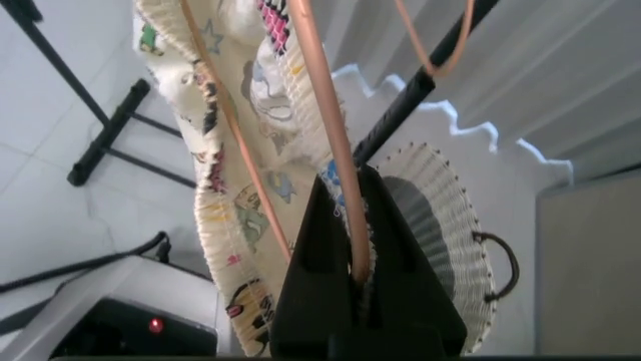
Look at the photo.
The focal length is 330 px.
Is the separation between the point at (486, 287) and the camera under 100 centimeters?
Answer: yes
Compute the depth of the point at (535, 69) in camera coordinates.
Answer: 100.9 centimeters
From the viewpoint of this shot, is the point at (101, 225) under 200 centimeters away?
Answer: yes
Judging from the image, how far is the point at (486, 287) from the point at (505, 168)?
Answer: 83.9 centimeters
What distance separates the point at (505, 168) from the camera?
Answer: 134.0 centimeters
Which sits in front relative to the camera, the point at (52, 202) or the point at (464, 205)?
Answer: the point at (464, 205)
